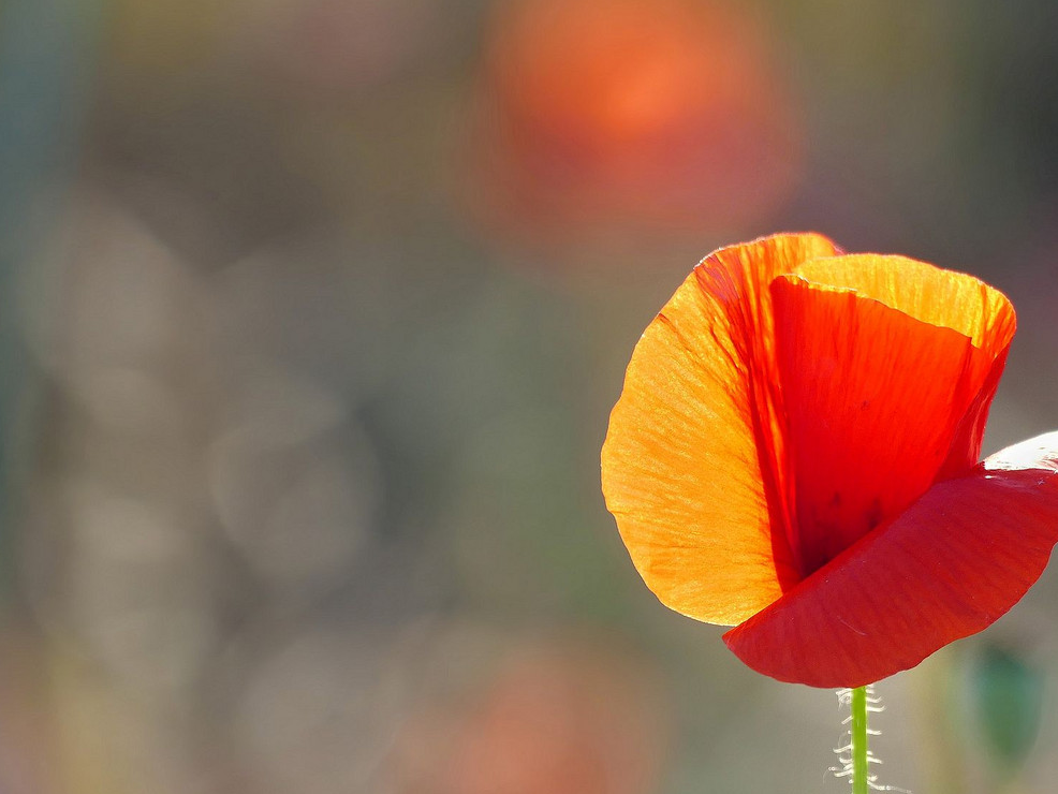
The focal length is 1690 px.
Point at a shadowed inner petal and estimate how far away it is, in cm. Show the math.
Location: (863, 408)
Edges: (849, 546), (872, 300)
Size in pixels = √((872 - 849)² + (546 - 300)²) = 247 px
Physical size ≈ 2.7 cm
Depth = focal length × physical size / size in pixels = 1690 × 2.7 / 247 = 18.5 cm
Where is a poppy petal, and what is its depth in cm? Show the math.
Location: (708, 439)
Edges: (690, 616), (725, 248)
Size in pixels = √((725 - 690)² + (616 - 248)²) = 370 px
Physical size ≈ 4.0 cm
Depth = focal length × physical size / size in pixels = 1690 × 4.0 / 370 = 18.3 cm
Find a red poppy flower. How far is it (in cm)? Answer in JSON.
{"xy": [843, 458], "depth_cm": 18.7}
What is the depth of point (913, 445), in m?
0.186
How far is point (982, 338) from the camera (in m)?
0.186
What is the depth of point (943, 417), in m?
0.184
